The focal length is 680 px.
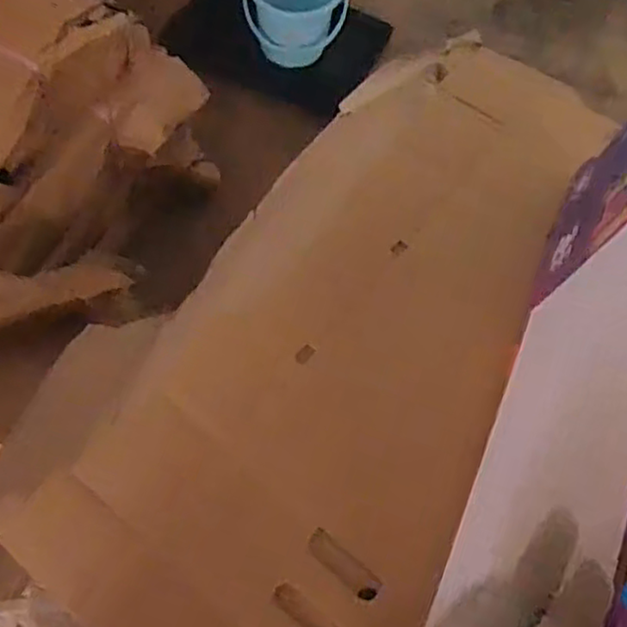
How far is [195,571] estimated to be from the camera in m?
0.577

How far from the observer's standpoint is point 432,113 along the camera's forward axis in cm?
83.9

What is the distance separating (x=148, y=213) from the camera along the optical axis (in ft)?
4.365

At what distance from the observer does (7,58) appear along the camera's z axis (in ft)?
3.333

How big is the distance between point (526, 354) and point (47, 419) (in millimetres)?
523

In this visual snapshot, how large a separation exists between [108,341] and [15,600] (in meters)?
0.392

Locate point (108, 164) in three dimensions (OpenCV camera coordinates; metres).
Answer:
(-0.373, -0.271, 1.216)

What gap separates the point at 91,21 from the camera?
108.9cm

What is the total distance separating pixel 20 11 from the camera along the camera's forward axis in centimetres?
101.6

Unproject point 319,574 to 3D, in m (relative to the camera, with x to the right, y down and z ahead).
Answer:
(0.003, 0.217, 0.571)

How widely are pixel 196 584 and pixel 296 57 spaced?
4.424 ft

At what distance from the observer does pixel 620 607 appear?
304 mm

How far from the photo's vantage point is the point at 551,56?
1766 millimetres

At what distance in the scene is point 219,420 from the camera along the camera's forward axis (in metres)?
0.645

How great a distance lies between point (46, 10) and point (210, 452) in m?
0.791

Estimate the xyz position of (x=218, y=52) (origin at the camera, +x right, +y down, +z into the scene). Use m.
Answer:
(-0.239, -0.643, 1.666)
